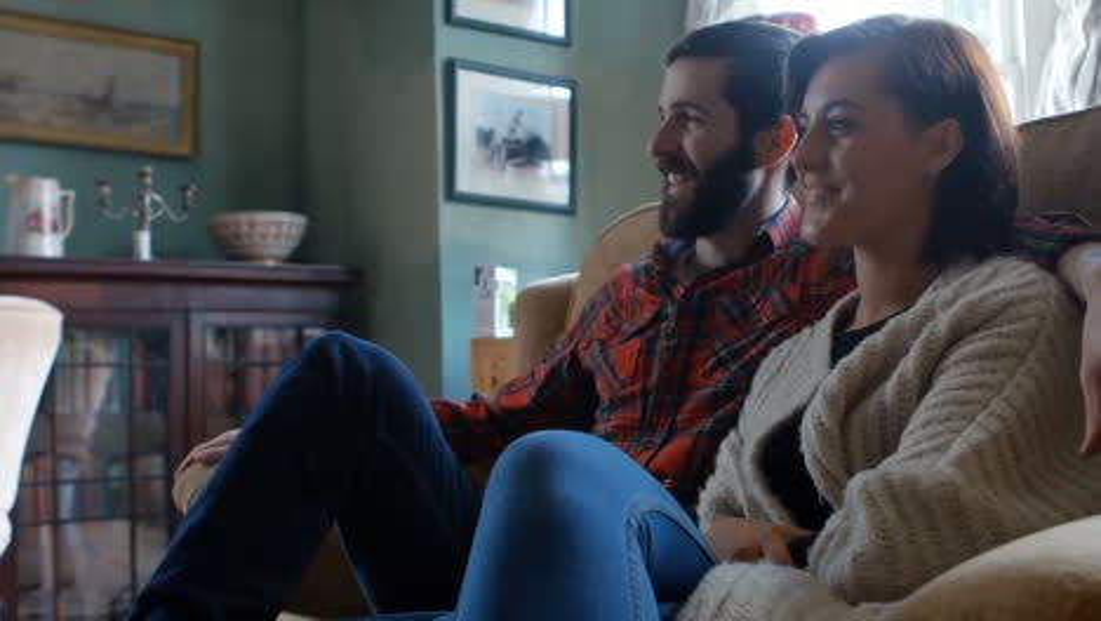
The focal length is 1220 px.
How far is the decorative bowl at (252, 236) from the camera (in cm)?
304.7
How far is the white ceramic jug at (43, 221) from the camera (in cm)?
276.4
